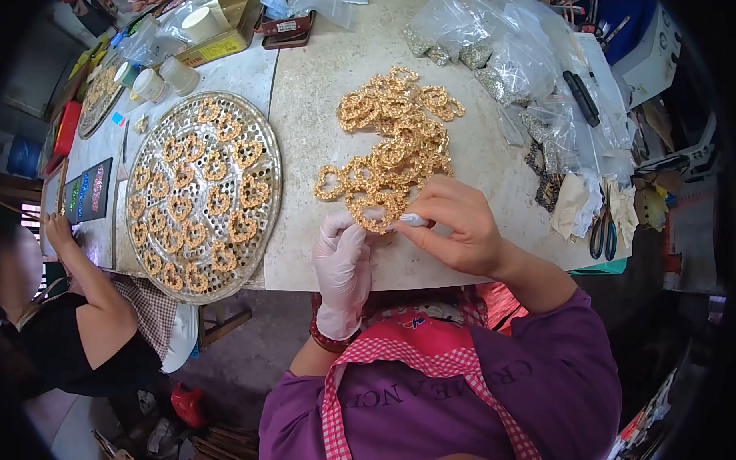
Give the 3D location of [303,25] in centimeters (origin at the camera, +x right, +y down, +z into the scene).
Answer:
(-10.7, -35.6, 30.8)

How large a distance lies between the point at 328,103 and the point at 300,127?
0.187 ft

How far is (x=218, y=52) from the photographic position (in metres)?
0.31

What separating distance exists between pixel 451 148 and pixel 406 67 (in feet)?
0.51

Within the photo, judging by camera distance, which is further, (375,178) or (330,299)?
(375,178)

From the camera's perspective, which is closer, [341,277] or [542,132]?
[341,277]

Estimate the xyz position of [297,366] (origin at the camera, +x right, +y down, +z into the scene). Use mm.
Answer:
(-117, 232, 360)

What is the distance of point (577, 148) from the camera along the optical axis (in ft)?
0.91

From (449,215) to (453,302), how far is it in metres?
0.29

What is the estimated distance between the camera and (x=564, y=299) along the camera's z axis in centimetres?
25.6

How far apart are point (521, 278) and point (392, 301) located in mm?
278

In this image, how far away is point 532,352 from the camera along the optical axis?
21.2 centimetres

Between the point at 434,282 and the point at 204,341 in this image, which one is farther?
the point at 204,341

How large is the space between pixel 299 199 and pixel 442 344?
26.3 centimetres

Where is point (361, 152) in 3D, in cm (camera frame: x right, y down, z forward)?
(-0.8, -10.7, 33.0)

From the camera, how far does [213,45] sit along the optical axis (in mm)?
290

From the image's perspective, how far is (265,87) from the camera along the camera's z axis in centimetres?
33.3

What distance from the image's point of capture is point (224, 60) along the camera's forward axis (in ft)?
1.09

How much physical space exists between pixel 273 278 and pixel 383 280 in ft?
0.50

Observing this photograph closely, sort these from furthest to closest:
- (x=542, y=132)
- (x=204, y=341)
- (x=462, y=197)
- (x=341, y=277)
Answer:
1. (x=204, y=341)
2. (x=542, y=132)
3. (x=341, y=277)
4. (x=462, y=197)

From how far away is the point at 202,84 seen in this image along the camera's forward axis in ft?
1.08

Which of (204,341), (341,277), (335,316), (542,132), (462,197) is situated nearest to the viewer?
(462,197)

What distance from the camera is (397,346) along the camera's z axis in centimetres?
24.9
